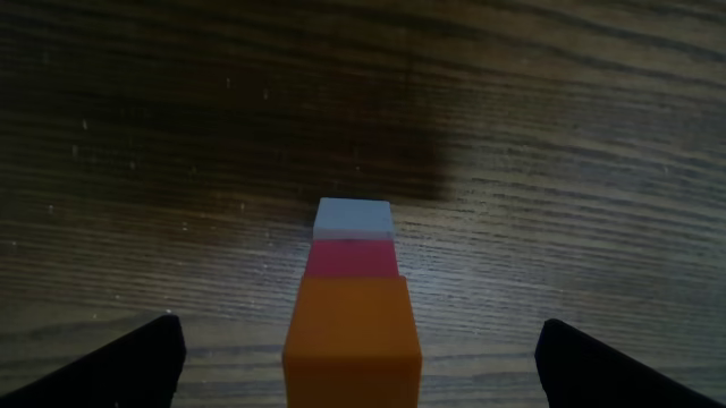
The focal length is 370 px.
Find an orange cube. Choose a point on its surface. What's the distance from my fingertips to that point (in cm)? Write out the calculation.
Where the fingertips would meet: at (356, 340), depth ≈ 9.7 cm
Orange cube: at (352, 355), depth ≈ 6.6 cm
Ahead = object depth - fingertip depth = 6.6 - 9.7 = -3.1 cm
Right of the fingertips ≈ -0.1 cm
Down from the fingertips ≈ -0.9 cm
Total distance = sqrt(ahead^2 + right^2 + down^2) = sqrt((-3.1)^2 + (-0.1)^2 + (-0.9)^2) = 3.2 cm
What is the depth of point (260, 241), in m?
0.146
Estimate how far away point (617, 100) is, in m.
0.127
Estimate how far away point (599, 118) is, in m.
0.129
